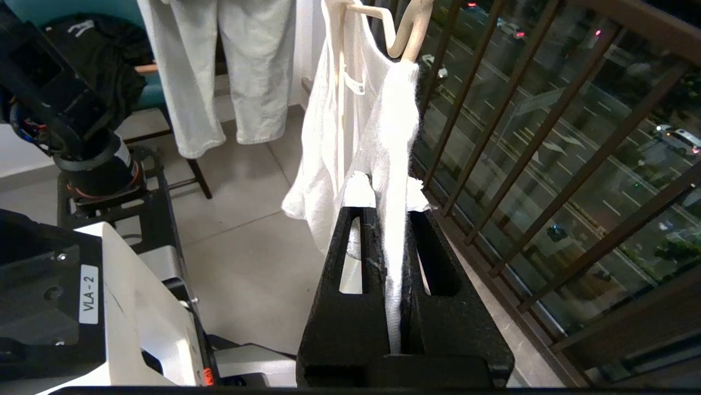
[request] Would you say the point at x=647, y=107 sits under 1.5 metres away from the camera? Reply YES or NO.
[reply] YES.
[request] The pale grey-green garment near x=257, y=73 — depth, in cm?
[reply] Approx. 104.0 centimetres.
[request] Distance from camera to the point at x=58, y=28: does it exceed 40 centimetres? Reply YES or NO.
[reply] YES.
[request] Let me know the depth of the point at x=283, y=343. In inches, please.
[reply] Approx. 47.1 inches.
